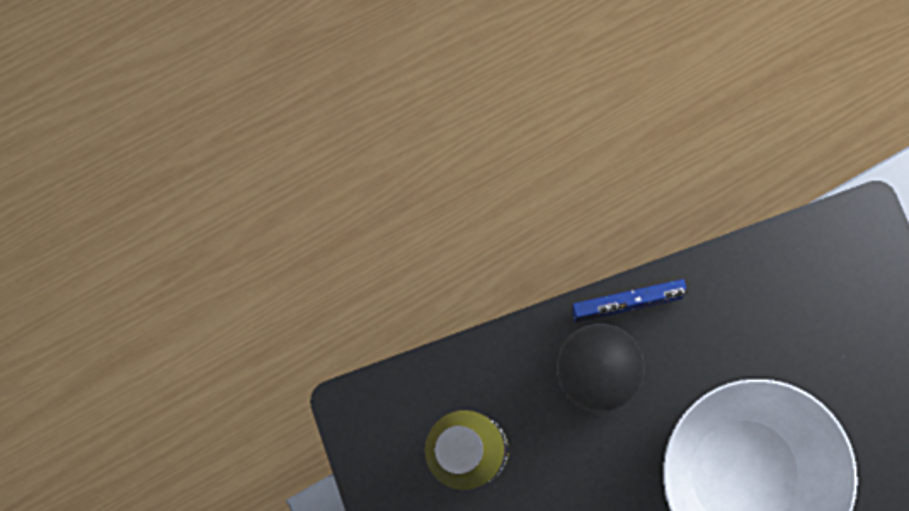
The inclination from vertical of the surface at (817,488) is 37 degrees.
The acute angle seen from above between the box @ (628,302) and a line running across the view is 12 degrees.
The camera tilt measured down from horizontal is 79 degrees.
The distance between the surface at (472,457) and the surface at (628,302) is 20.0 cm.
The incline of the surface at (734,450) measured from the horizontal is 0 degrees.
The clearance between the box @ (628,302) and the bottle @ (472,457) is 10.1 cm.
